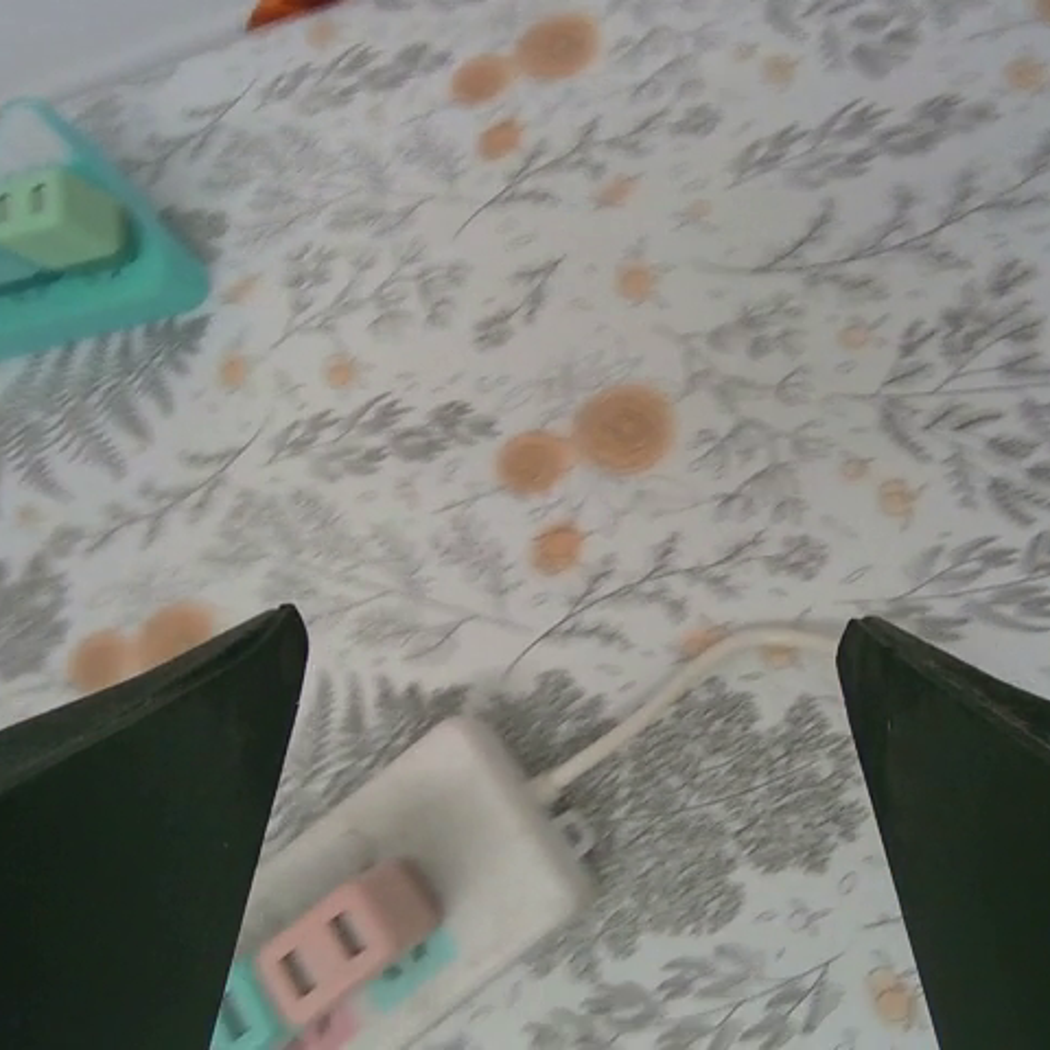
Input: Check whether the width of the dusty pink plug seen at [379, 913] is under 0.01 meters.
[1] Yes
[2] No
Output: [2]
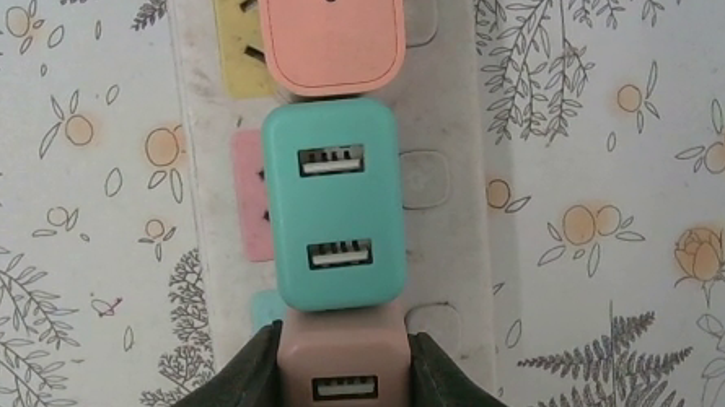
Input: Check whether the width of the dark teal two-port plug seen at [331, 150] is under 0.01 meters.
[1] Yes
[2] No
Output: [2]
